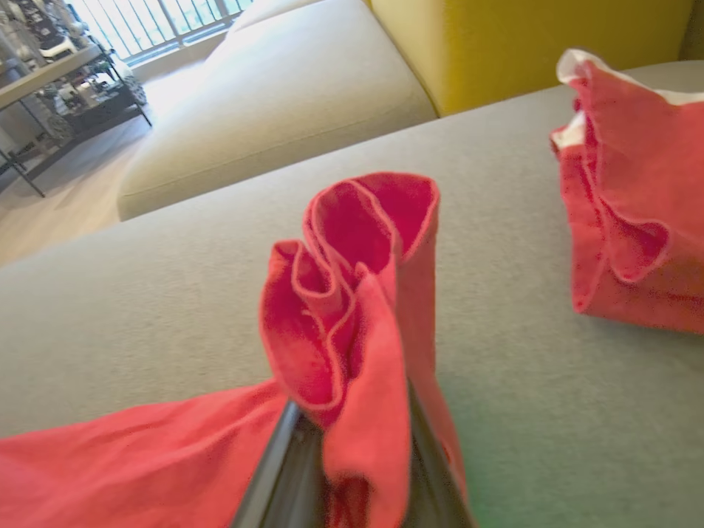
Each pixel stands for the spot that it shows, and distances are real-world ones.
<question>how far the spot at pixel (204, 505) from the spot at pixel (6, 214)</question>
<answer>About 2481 mm</answer>
<question>Distance of the spot at pixel (215, 354) from the lens?</question>
<answer>About 221 mm</answer>
<question>What's the z-distance of the spot at pixel (52, 393) from the camera?</question>
<answer>About 237 mm</answer>
